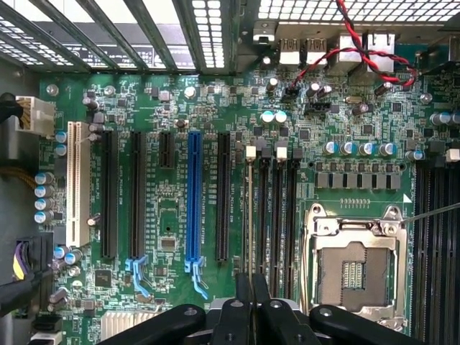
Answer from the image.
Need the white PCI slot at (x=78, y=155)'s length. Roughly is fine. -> I'd say 3 in.
